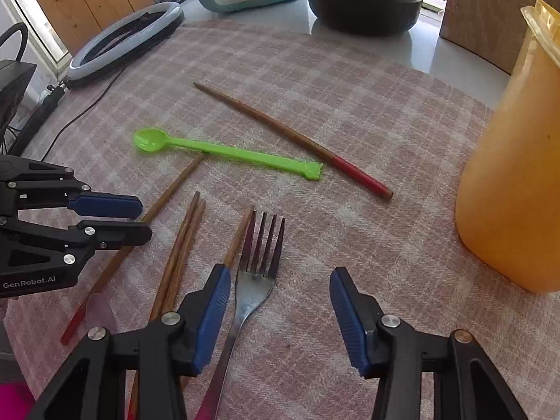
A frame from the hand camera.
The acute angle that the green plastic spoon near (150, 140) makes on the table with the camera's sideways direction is 20°.
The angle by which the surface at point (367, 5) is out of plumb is 18°.
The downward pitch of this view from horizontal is 65°.
